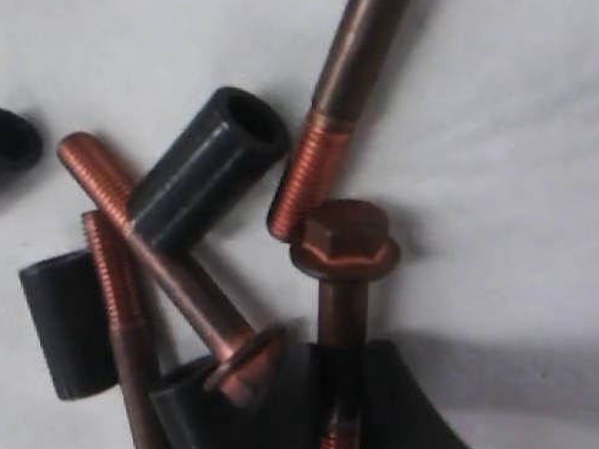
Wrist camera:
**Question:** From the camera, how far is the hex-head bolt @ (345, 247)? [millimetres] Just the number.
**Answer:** 100

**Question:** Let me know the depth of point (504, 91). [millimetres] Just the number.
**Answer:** 94

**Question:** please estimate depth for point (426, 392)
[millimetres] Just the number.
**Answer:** 119

